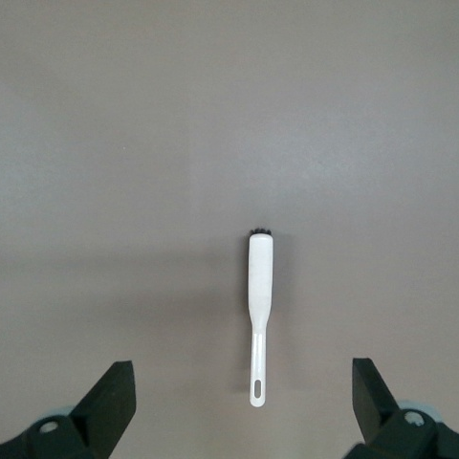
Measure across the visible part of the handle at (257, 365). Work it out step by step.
True span ≈ 11.5 cm
Opposite edges: (257, 332), (257, 406)
Span in pixels = 406 − 332 = 74 px
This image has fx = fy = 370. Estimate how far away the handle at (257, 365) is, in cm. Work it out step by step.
Depth = focal length × true span ÷ span in pixels = 370 × 11.5 ÷ 74 = 57.5 cm
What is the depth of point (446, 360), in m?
0.680
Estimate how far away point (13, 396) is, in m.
0.658
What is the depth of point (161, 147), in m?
0.623
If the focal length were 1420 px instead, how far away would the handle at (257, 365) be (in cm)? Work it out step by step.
Depth = focal length × true span ÷ span in pixels = 1420 × 11.5 ÷ 74 = 220.7 cm
